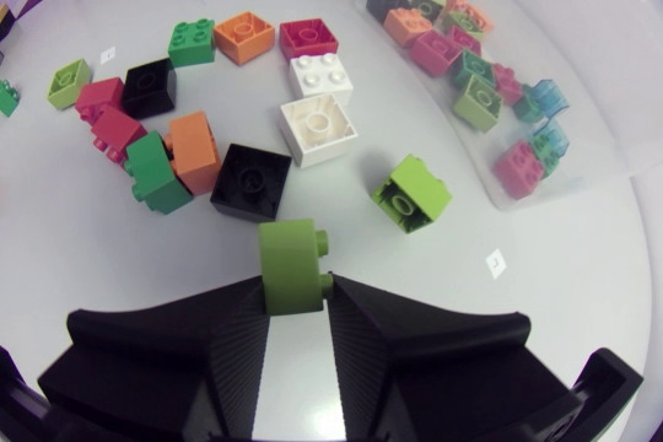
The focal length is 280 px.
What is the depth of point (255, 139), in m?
0.160
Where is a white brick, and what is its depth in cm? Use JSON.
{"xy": [317, 123], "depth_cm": 14.8}
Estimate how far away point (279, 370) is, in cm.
12.4
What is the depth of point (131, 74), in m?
0.144
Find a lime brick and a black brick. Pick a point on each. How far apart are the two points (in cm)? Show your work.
Lime brick: pixel (294, 260), depth ≈ 8.8 cm
Black brick: pixel (249, 181), depth ≈ 13.7 cm
Gap across the image ≈ 3.8 cm
Depth gap = 13.7 - 8.8 = 4.9 cm
Distance = sqrt(gap across the image^2 + depth gap^2) = sqrt(3.8^2 + 4.9^2) = 6.2 cm
